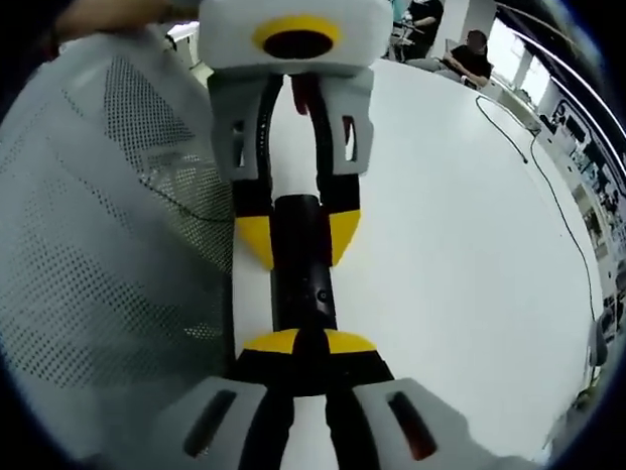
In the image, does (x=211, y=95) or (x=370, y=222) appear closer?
(x=211, y=95)

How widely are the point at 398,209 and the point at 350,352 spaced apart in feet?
0.488

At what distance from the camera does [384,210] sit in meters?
0.188

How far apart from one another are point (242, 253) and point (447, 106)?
511 millimetres

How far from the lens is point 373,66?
1.422 ft

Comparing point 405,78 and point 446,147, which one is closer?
point 446,147

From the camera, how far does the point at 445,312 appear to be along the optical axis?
14.4cm

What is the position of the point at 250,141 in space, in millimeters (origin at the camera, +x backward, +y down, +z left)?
(-99, -48, 32)

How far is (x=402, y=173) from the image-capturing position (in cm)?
21.4

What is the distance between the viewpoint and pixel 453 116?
12.62 inches

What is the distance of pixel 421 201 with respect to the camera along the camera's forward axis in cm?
19.7

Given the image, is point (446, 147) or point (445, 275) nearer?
point (445, 275)

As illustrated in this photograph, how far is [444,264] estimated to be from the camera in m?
0.164

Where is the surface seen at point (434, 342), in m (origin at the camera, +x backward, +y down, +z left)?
(-0.132, 0.085, -0.097)

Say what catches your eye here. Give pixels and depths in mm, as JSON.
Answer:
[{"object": "small round button", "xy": [322, 295], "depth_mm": 133}]

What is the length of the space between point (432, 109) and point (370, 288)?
1.273 ft

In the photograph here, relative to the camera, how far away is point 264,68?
0.073m

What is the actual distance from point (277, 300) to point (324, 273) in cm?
3.6
